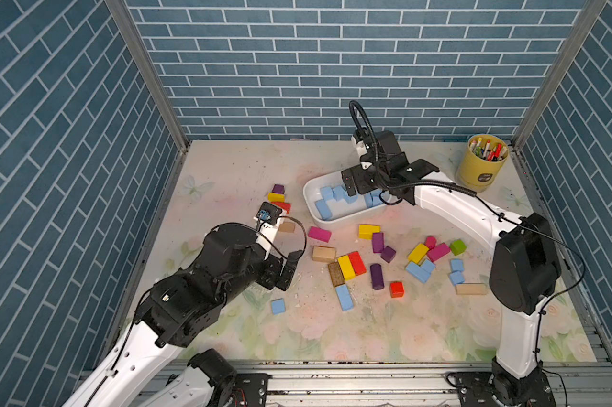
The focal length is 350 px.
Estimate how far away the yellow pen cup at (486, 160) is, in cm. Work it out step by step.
Real size ≈ 15.8 cm
Endpoints: (486, 133), (486, 187)
Size in pixels = 187 - 133 = 54 px
Distance from the camera = focal length × real size / size in pixels = 350 × 15.8 / 54 = 102.4 cm
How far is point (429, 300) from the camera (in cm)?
88.8
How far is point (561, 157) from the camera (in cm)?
104.4
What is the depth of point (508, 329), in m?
0.600
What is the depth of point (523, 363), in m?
0.618
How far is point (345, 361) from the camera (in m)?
0.819
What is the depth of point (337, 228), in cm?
100.3
